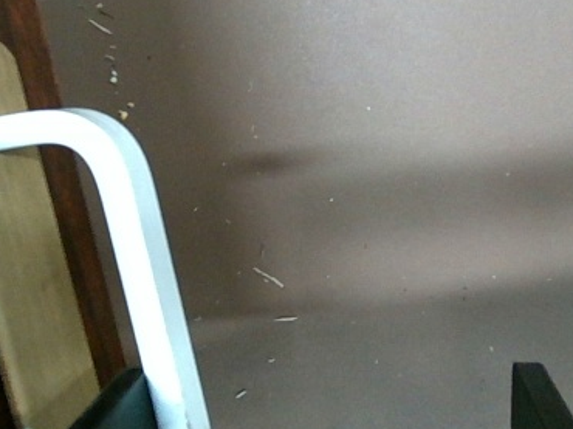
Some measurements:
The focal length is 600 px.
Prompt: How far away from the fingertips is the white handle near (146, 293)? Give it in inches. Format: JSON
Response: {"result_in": 2}

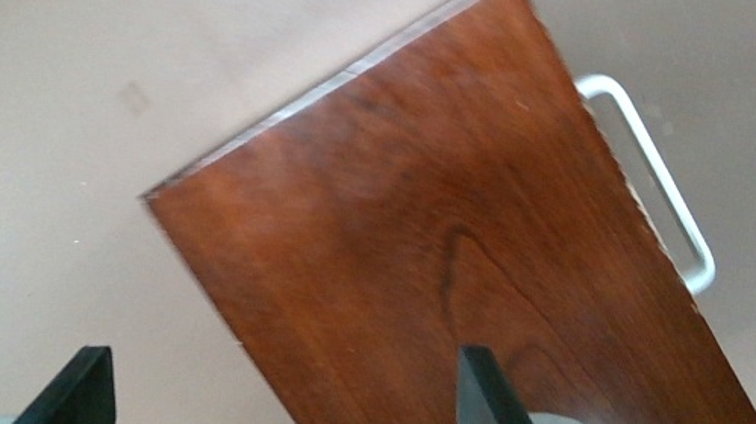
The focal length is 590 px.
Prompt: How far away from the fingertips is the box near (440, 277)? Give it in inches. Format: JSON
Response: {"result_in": 8}

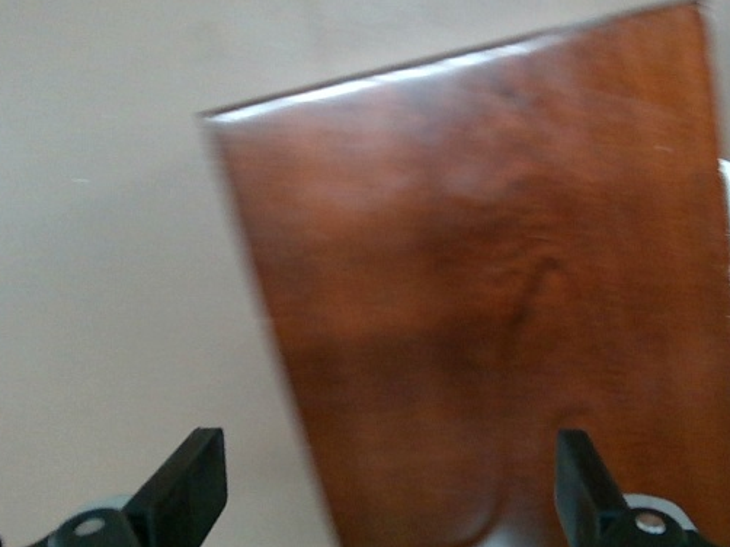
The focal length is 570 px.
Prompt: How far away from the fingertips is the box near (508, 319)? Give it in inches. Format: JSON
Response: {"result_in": 6}

